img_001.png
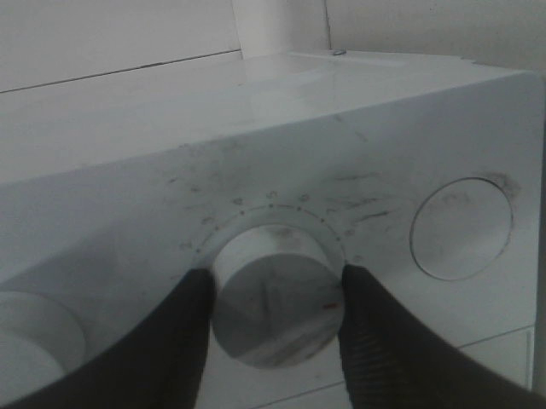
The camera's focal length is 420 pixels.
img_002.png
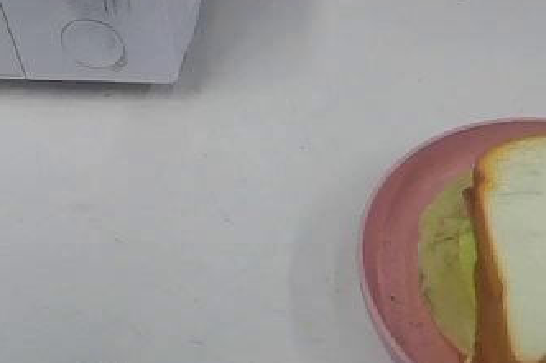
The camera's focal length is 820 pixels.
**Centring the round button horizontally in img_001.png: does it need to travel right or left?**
left

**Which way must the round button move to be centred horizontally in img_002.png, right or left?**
right

